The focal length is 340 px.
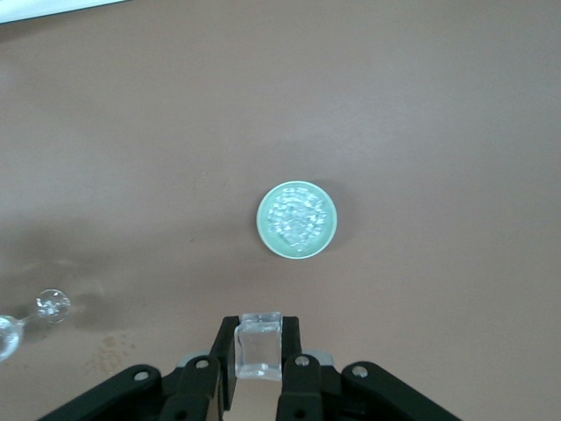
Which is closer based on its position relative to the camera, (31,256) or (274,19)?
(274,19)

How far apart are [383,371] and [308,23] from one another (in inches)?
24.07

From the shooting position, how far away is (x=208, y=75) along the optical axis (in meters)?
0.607

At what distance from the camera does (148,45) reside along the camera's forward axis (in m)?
0.607

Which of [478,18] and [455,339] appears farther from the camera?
[455,339]

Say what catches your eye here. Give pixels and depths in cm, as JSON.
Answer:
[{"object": "pale green bowl", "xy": [263, 224], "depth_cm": 60.0}]

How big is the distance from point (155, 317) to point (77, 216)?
0.815 ft

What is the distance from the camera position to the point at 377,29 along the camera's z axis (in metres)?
0.581

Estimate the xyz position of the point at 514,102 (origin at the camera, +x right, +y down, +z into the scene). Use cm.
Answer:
(40.3, -19.0, 58.2)

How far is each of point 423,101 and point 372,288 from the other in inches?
13.80

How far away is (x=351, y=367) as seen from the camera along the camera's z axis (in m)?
0.111

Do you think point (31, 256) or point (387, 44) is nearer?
point (387, 44)

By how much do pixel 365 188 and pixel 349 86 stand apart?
18.2 centimetres

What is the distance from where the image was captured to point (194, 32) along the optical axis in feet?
1.967

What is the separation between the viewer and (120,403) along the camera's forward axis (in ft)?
0.319

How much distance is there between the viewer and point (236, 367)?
0.144 metres

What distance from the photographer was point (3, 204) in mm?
659

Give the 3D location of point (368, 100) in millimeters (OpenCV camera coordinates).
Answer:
(152, -197, 596)
